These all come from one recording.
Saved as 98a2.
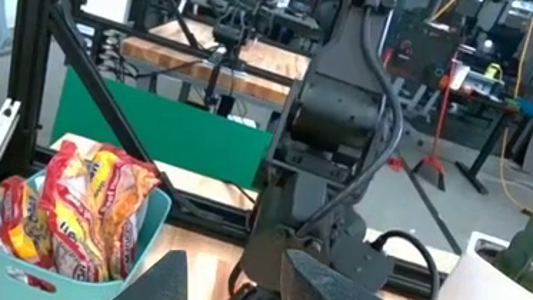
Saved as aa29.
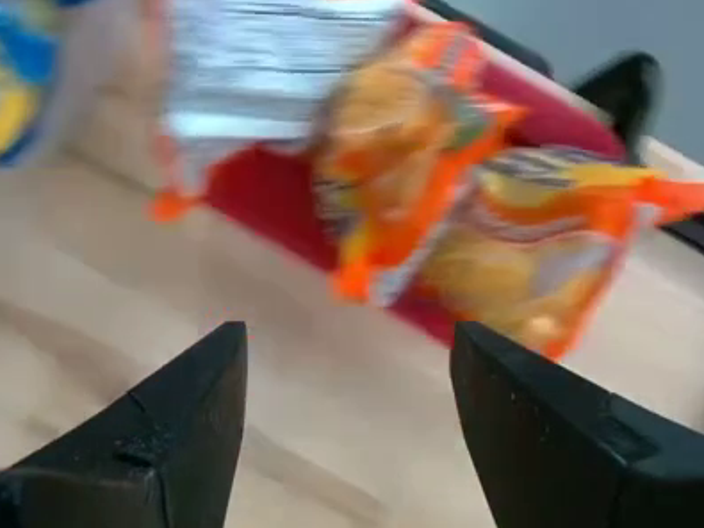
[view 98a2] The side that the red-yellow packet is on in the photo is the left.
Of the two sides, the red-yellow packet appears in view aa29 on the right.
